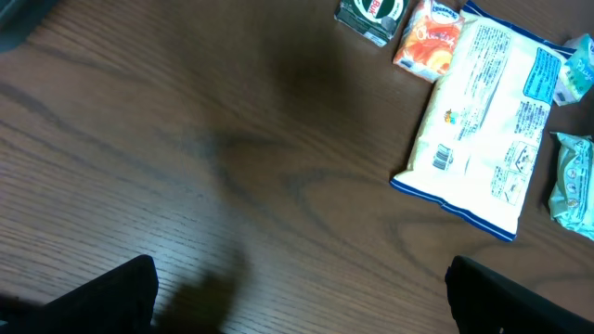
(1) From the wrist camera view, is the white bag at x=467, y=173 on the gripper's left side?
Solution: no
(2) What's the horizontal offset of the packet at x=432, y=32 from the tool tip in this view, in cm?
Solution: Estimate: 13.4 cm to the right.
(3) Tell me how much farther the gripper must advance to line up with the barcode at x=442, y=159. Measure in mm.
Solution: Approx. 198 mm.
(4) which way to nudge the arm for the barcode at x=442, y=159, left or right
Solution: I'd say right.
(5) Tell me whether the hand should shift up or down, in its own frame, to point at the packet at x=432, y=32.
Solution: In gripper coordinates, pointing straight at the packet at x=432, y=32 requires the gripper to move up.
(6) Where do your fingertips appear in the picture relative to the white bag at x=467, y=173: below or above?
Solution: The fingertips appear below the white bag at x=467, y=173 in the picture.
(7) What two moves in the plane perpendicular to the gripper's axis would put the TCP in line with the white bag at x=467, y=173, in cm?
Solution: The gripper should go 16.5 cm to the right and 6.1 cm down.
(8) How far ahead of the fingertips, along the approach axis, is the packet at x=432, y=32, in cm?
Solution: Roughly 26.0 cm ahead of the tips.
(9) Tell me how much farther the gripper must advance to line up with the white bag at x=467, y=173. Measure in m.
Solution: The white bag at x=467, y=173 is 0.191 m ahead.
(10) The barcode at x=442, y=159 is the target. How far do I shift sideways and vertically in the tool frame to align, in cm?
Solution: To center the barcode at x=442, y=159 on the tool axis, the gripper moves 14.1 cm to the right and 5.0 cm down.
